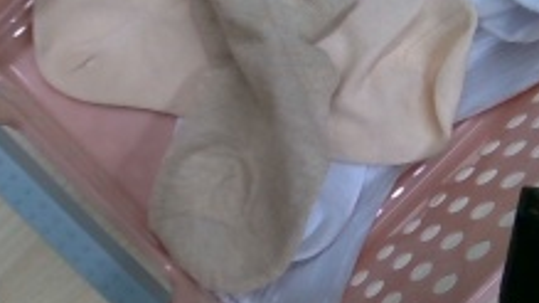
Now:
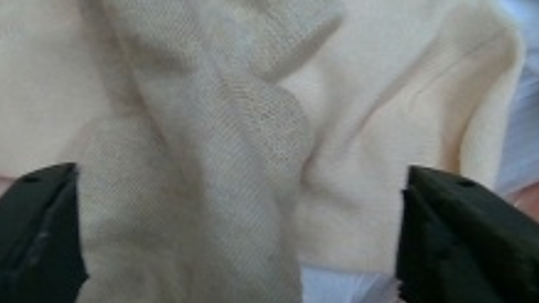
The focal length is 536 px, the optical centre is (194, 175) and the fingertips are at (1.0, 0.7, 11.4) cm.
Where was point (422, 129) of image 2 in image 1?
[410, 71]
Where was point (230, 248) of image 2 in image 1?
[289, 141]
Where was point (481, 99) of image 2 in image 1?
[448, 51]
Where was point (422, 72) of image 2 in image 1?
[412, 34]
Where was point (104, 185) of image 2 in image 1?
[209, 110]
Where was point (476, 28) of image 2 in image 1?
[446, 4]
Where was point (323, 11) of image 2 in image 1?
out of view
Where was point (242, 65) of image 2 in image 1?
[295, 34]
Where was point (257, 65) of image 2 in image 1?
[303, 34]
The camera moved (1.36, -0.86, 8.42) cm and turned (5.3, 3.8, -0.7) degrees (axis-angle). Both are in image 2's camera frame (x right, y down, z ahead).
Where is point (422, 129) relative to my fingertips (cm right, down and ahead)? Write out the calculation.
Same point in image 1: (410, 71)
Lens distortion: small
With the camera's turn undone = (410, 71) rotated by (-5.3, -3.8, 0.7) degrees = (368, 126)
Shift in x = 368 - 422 = -54 px
Pixels from centre = 368 - 194 = 174 px
Depth = (focal length × move right - pixels from centre × move ahead) / shift = (536 × 1.36 - 174 × 8.42) / (-54) = (728.96 - 1465.08) / (-54) = -736.12 / (-54) = 13.6 cm
Right of the camera = (x - centre x) × depth / focal length = (422 - 194) × 13.6 / 536 = 5.8 cm
Down from the camera = (y - centre y) × depth / focal length = (129 - 175) × 13.6 / 536 = -1.2 cm
Offset = (right, down, depth) - fingertips = (5.8, -1.2, 13.6) - (1.0, 0.7, 11.4) = (4.8, -1.9, 2.2) cm
Would the fingertips close on that exact spot? no
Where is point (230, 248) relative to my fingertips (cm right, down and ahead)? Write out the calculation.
Same point in image 1: (289, 141)
Lens distortion: small
With the camera's turn undone = (289, 141) rotated by (-5.3, -3.8, 0.7) degrees = (253, 192)
Shift in y = 192 - 248 = -56 px
Pixels from centre = 192 - 175 = 17 px
Depth = (focal length × move down - pixels from centre × move ahead) / shift = (536 × (-0.86) - 17 × 8.42) / (-56) = (-460.96 - 143.14) / (-56) = -604.1 / (-56) = 10.8 cm
Right of the camera = (x - centre x) × depth / focal length = (230 - 194) × 10.8 / 536 = 0.7 cm
Down from the camera = (y - centre y) × depth / focal length = (248 - 175) × 10.8 / 536 = 1.5 cm
Offset = (right, down, depth) - fingertips = (0.7, 1.5, 10.8) - (1.0, 0.7, 11.4) = (-0.3, 0.8, -0.6) cm
Would the fingertips close on that exact spot? yes
